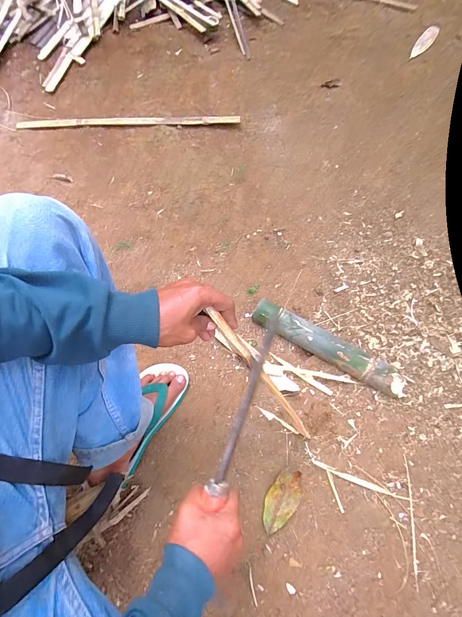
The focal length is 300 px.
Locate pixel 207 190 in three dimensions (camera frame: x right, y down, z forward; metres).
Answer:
(-0.070, -0.352, 0.895)

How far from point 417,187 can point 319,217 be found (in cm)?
32.2

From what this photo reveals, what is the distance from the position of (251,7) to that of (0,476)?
1922 mm

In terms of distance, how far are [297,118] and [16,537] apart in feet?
4.144

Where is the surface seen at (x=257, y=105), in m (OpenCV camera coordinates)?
(0.097, -0.745, 1.095)

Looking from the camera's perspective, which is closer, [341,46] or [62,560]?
[62,560]

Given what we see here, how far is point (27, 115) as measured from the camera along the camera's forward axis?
3.703 feet

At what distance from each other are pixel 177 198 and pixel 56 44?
1152 mm

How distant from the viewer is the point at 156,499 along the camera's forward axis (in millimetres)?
525

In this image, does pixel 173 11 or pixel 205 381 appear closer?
pixel 205 381

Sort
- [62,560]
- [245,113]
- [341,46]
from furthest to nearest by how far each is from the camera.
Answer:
[341,46]
[245,113]
[62,560]

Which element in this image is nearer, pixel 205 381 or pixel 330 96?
pixel 205 381

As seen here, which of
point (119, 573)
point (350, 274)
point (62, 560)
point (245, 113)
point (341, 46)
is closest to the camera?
point (62, 560)

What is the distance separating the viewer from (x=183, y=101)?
1.110m

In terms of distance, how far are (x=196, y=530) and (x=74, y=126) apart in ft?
4.224

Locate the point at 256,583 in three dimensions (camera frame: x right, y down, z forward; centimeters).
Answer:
(4.1, 43.9, 47.7)

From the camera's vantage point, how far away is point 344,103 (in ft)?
3.600

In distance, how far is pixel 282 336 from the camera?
674 mm

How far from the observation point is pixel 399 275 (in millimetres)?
743

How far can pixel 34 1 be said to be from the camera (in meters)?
1.398

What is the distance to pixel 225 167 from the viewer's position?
949 mm

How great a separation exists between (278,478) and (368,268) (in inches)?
21.15

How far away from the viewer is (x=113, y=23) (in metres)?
1.358
